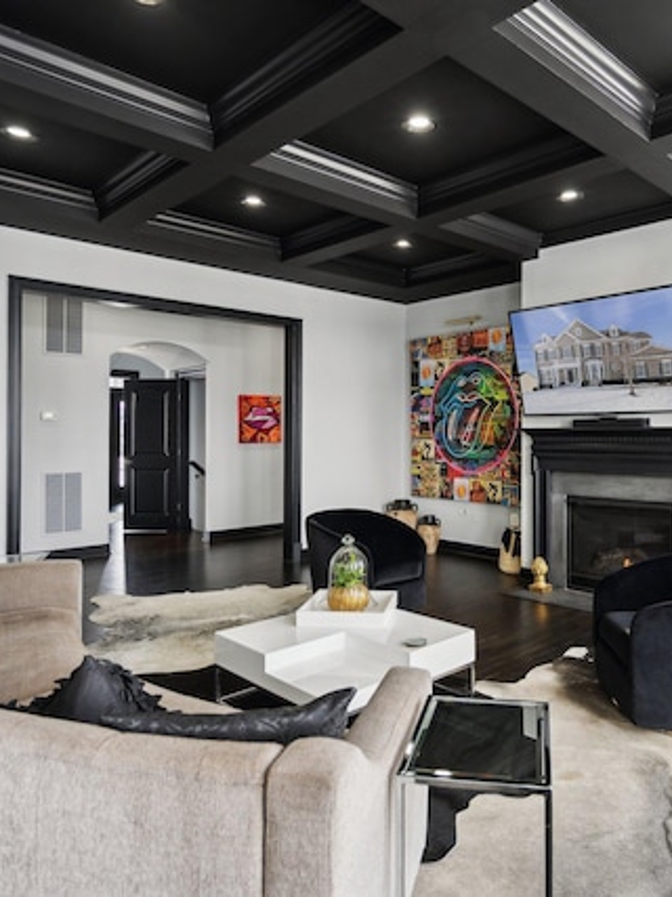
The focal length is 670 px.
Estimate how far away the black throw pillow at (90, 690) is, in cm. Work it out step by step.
Edges: (0, 705), (164, 710)
Actual size ~ 34.6 cm
Apparent size = sqrt((164 - 0)**2 + (710 - 705)**2) = 164 px
Depth = focal length * actual size / apparent size = 670 * 34.6 / 164 = 141.4 cm
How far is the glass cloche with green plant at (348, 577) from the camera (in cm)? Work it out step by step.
Edges: (348, 534), (348, 612)
Actual size ~ 38.5 cm
Apparent size = 612 - 534 = 78 px
Depth = focal length * actual size / apparent size = 670 * 38.5 / 78 = 330.7 cm
